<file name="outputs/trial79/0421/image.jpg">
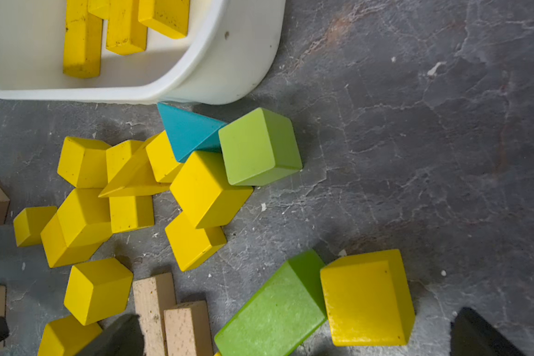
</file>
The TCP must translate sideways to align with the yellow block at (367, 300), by 29 millimeters to the right.
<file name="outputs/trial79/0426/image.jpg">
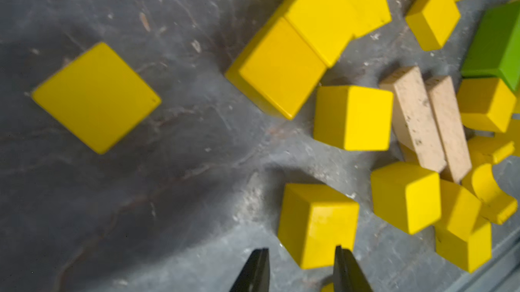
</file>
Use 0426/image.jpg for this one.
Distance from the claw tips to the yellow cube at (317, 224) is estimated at 26 millimeters.
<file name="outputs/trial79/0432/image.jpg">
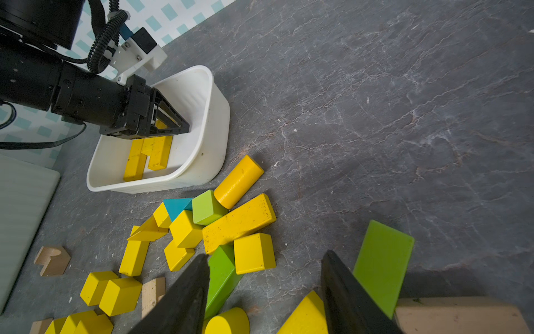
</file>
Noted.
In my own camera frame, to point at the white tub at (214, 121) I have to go up.
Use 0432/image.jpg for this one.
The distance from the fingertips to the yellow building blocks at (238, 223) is 121 millimeters.
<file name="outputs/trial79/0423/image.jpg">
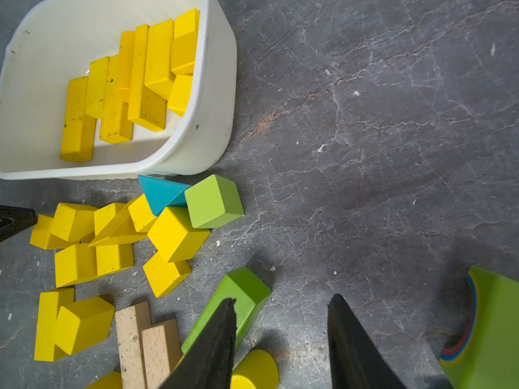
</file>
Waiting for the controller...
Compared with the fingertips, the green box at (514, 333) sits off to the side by 107 millimeters to the right.
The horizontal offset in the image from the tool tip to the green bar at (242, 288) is 26 millimeters to the left.
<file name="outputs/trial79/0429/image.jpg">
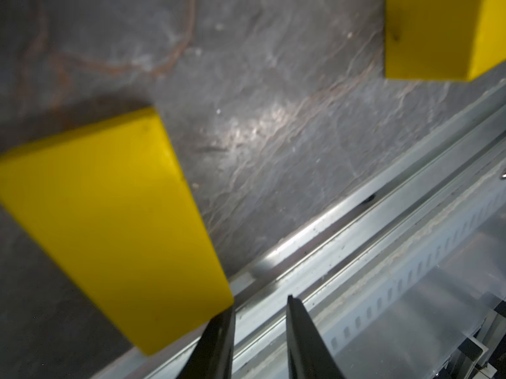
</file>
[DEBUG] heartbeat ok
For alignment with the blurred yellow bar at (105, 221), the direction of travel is left.
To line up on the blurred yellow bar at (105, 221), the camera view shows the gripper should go up.
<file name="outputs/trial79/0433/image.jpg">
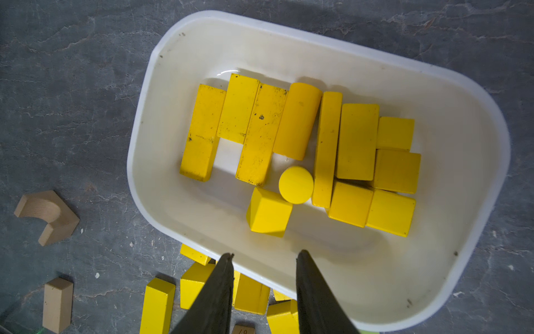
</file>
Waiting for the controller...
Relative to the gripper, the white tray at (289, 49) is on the right.
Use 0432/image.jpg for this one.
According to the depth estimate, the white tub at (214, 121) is 244 millimeters from the camera.
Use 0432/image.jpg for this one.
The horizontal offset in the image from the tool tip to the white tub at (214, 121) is 64 millimeters to the left.
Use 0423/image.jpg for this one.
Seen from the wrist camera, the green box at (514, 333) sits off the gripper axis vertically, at 12 millimeters down.
